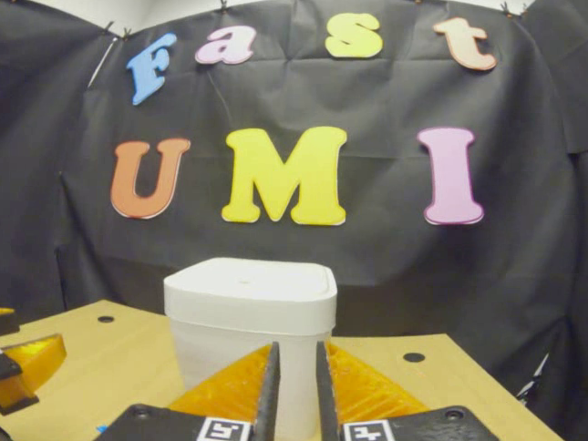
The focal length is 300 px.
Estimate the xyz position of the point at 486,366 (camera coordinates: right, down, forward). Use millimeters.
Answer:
(586, 518, 641)

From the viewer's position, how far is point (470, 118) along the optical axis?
0.665 m

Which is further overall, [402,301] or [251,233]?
[251,233]

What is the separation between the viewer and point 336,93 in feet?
2.624

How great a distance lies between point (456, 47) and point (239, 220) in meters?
0.943

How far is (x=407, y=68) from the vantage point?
742 millimetres

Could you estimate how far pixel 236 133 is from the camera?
2.783ft

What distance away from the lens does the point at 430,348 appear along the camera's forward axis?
63.8 centimetres

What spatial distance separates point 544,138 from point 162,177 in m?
1.214

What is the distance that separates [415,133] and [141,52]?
1190mm

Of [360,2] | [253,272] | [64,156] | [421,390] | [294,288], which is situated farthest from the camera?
[64,156]

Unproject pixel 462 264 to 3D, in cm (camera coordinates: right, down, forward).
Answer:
(45.5, 13.8, 68.6)

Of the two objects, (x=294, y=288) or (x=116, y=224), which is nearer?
(x=294, y=288)

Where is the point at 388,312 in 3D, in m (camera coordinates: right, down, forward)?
(0.262, 0.291, 0.745)

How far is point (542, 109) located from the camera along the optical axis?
1.904 feet

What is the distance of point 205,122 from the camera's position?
0.869 m

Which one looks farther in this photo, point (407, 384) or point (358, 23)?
point (358, 23)

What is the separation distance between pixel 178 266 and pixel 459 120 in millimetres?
967

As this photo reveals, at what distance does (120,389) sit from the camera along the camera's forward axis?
15.37 inches

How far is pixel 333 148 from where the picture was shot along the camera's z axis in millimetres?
788

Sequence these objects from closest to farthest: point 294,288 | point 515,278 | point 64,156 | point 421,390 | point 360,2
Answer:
point 294,288
point 421,390
point 515,278
point 360,2
point 64,156

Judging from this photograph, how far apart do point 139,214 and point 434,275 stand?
36.74 inches

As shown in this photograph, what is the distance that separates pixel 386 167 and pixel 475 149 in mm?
264
